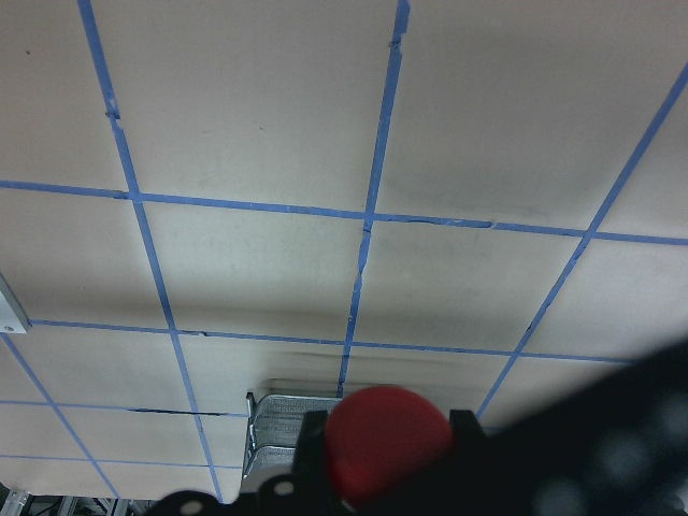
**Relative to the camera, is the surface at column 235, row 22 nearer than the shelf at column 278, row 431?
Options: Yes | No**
Yes

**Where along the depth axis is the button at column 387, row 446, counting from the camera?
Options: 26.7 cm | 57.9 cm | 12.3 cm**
12.3 cm

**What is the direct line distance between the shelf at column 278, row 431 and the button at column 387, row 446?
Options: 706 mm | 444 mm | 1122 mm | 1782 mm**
706 mm

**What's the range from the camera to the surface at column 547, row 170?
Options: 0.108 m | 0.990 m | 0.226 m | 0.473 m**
0.473 m

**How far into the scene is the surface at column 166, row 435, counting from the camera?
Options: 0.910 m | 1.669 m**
0.910 m

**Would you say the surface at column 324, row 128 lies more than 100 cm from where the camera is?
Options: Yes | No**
No

